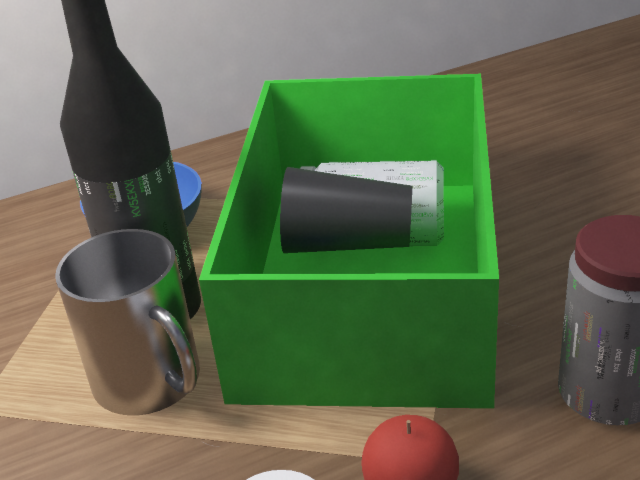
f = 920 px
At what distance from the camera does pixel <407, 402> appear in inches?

Approximately 26.4 in.

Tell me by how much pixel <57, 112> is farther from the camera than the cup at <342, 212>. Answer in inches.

Something like 16.2 in.

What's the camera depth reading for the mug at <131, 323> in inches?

It's 25.2 in away.

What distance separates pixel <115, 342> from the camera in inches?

Pixel <115, 342> sits about 25.5 in away.

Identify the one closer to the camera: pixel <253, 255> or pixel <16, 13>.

Pretty sure it's pixel <253, 255>.

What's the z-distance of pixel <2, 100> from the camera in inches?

43.2 in from the camera.

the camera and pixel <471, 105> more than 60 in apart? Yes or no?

no

